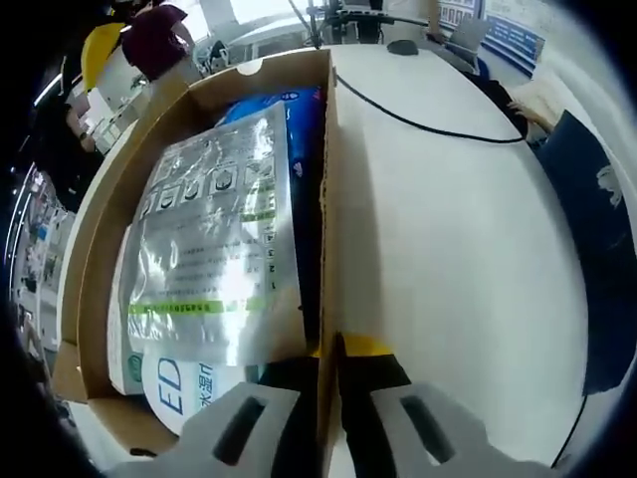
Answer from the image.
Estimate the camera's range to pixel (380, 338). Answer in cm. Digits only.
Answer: 12
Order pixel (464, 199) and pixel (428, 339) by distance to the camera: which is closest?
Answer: pixel (428, 339)
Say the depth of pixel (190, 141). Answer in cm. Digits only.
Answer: 12
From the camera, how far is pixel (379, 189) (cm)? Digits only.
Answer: 17
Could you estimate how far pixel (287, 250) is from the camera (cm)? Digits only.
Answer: 8
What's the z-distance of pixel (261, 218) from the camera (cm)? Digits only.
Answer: 9
